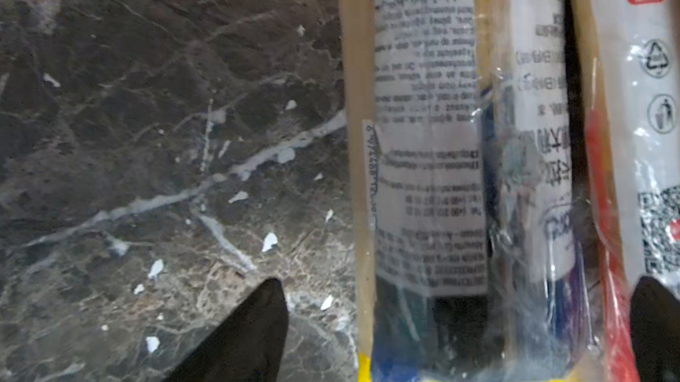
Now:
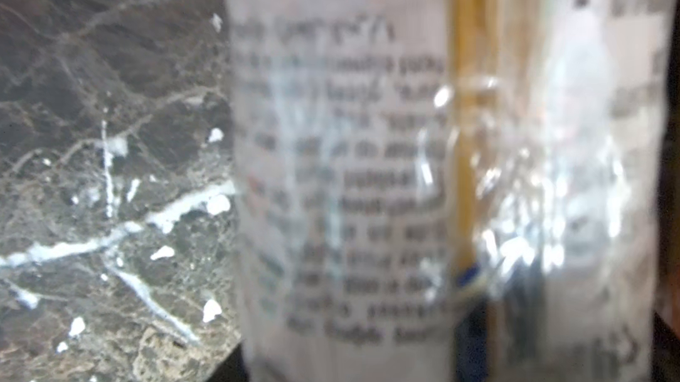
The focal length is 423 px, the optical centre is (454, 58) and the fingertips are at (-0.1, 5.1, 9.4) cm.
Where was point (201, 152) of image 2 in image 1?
[279, 117]
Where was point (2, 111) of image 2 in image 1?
[135, 95]
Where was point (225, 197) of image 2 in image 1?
[292, 149]
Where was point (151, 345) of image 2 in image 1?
[216, 278]
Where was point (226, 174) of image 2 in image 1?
[295, 132]
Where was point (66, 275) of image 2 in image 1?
[157, 222]
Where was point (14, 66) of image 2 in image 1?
[152, 63]
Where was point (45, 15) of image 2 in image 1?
[183, 28]
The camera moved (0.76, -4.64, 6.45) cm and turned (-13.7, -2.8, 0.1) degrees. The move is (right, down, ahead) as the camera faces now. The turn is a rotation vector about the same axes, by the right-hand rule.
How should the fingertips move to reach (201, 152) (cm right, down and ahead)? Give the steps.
Match in image 1: (279, 117)
Lens distortion: small
Corrected for the turn = (279, 117) rotated by (13.7, 2.8, -0.1) degrees = (304, 15)
Parallax in y = 15 - 152 = -137 px
Pixels from centre = 15 - 58 = -43 px
Depth = (focal length * move down - pixels from centre * move ahead) / parallax = (423 * (-4.64) - (-43) * 6.45) / (-137) = (-1962.72 - (-277.35)) / (-137) = -1685.37 / (-137) = 12.3 cm
Right of the camera = (x - centre x) * depth / focal length = (201 - 454) * 12.3 / 423 = -7.4 cm
Down from the camera = (y - centre y) * depth / focal length = (152 - 58) * 12.3 / 423 = 2.7 cm
From the fingertips = (right, down, depth) - fingertips = (-7.4, 2.7, 12.3) - (-0.1, 5.1, 9.4) = (-7.3, -2.4, 2.9) cm
Is that point where the fingertips would close? no
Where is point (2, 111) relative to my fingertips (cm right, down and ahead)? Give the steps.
Match in image 1: (135, 95)
Lens distortion: small
Corrected for the turn = (135, 95) rotated by (13.7, 2.8, -0.1) degrees = (164, -6)
Parallax in x = 164 - 2 = 162 px
Pixels from centre = 164 - 454 = -290 px
Depth = (focal length * move right - pixels from centre * move ahead) / parallax = (423 * 0.76 - (-290) * 6.45) / 162 = (321.48 - (-1870.5)) / 162 = 2191.98 / 162 = 13.5 cm
Right of the camera = (x - centre x) * depth / focal length = (2 - 454) * 13.5 / 423 = -14.4 cm
Down from the camera = (y - centre y) * depth / focal length = (111 - 58) * 13.5 / 423 = 1.7 cm
From the fingertips = (right, down, depth) - fingertips = (-14.4, 1.7, 13.5) - (-0.1, 5.1, 9.4) = (-14.3, -3.4, 4.1) cm
Is that point where the fingertips would close? no
